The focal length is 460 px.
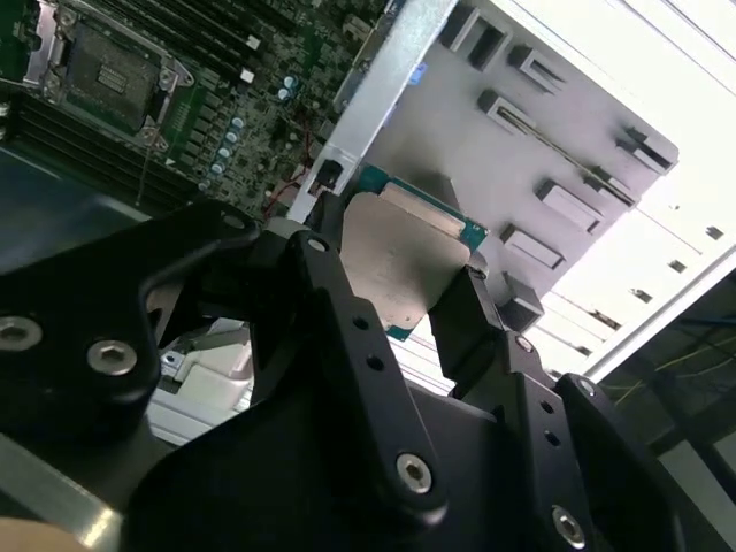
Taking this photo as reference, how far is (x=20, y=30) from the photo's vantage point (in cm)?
31.2

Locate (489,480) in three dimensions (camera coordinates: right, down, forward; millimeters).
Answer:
(21, 35, 76)

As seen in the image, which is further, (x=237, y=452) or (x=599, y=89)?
(x=599, y=89)

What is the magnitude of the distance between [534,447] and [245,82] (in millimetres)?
318

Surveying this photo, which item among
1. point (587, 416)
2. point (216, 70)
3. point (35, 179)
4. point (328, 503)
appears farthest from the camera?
point (35, 179)

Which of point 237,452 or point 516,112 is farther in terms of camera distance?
point 516,112

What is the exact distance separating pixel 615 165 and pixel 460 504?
37.0cm

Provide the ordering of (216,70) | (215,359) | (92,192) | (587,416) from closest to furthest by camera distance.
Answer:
1. (587,416)
2. (215,359)
3. (216,70)
4. (92,192)

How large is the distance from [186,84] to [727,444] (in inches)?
62.96

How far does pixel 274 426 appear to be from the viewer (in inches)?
2.70

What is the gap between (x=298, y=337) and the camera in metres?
0.091

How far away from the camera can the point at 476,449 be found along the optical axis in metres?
0.081

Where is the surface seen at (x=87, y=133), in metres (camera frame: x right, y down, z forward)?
(-0.214, -0.107, 0.346)

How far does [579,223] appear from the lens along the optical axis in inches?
14.92

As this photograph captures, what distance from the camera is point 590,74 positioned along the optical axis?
332 millimetres

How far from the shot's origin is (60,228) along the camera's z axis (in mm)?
318

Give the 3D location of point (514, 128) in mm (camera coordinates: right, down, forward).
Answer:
(108, -106, 330)

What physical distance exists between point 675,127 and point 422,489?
405 mm

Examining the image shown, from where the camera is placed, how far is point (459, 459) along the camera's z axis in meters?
0.077

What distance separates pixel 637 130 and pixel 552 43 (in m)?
0.098

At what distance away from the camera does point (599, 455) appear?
98 mm

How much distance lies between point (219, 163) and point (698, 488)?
1.917 m

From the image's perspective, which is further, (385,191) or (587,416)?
(385,191)
